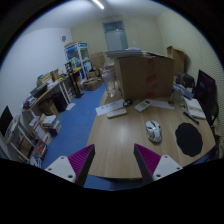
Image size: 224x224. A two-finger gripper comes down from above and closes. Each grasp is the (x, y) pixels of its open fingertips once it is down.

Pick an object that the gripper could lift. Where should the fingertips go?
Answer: [[145, 134], [162, 133]]

